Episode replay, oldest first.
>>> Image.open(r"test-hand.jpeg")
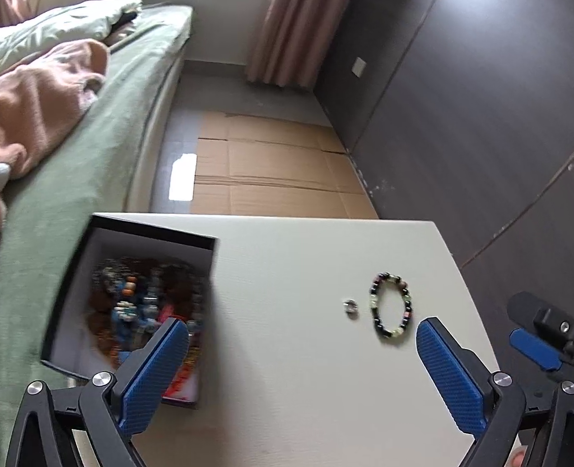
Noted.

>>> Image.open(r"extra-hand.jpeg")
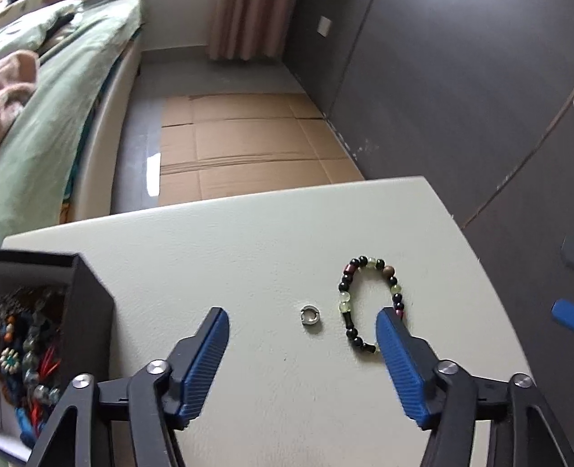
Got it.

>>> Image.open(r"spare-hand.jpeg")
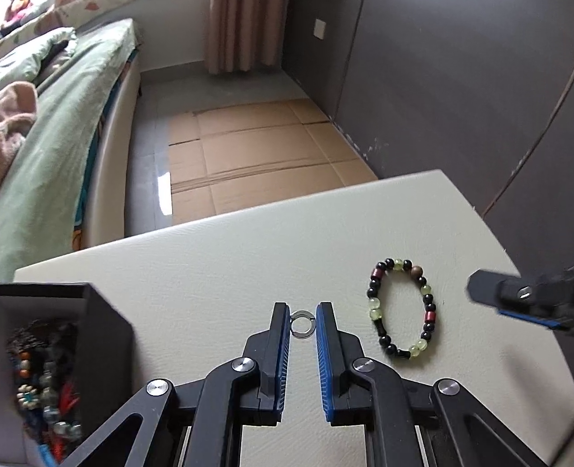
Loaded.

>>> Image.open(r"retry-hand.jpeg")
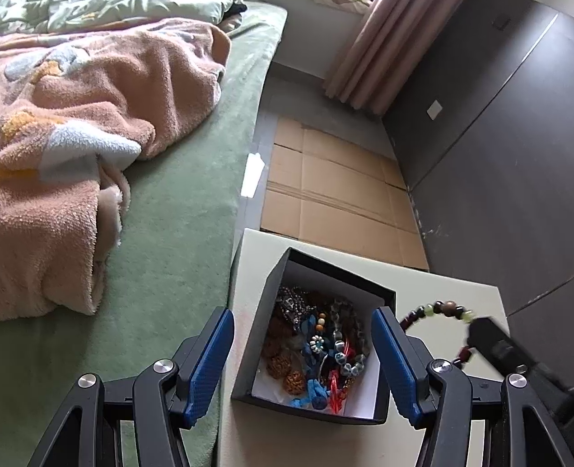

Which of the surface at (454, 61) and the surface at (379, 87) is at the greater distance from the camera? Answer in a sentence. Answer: Looking at the surface at (454, 61) and the surface at (379, 87), the one further back is the surface at (379, 87).
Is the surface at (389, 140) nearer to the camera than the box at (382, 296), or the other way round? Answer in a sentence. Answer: From the camera's viewpoint, the closer of the box at (382, 296) and the surface at (389, 140) is the box at (382, 296).
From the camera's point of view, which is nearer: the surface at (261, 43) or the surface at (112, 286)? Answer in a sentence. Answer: Between the surface at (261, 43) and the surface at (112, 286), the one more in the foreground is the surface at (112, 286).
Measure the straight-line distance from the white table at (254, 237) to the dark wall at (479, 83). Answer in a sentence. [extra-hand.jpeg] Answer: Going straight from the white table at (254, 237) to the dark wall at (479, 83) covers 625 millimeters.
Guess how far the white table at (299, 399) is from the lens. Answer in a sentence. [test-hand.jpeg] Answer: Looking through the camera, the white table at (299, 399) is about 191 millimeters away.
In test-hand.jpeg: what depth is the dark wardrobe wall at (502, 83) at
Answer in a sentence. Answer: From the lens, the dark wardrobe wall at (502, 83) is about 488 millimeters away.
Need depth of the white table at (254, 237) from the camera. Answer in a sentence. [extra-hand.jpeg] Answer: The white table at (254, 237) lies at roughly 205 millimeters from the camera.
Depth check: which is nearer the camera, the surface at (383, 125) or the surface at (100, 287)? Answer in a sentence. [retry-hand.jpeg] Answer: Looking at the surface at (383, 125) and the surface at (100, 287), the camera sits closer to the surface at (100, 287).
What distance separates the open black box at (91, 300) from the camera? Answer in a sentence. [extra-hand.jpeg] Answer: In camera coordinates, the open black box at (91, 300) has a depth of 119 millimeters.
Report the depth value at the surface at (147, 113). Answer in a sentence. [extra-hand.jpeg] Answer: The picture puts the surface at (147, 113) at a depth of 968 millimeters.
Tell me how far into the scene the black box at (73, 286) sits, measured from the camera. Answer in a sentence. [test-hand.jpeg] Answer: The camera is separated from the black box at (73, 286) by 149 millimeters.
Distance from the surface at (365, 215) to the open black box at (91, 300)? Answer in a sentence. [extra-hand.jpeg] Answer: The actual distance between the open black box at (91, 300) and the surface at (365, 215) is close to 216 millimeters.
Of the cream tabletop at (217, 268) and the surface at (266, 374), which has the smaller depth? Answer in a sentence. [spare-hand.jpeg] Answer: Depth-wise, of the cream tabletop at (217, 268) and the surface at (266, 374), the nearer is the surface at (266, 374).
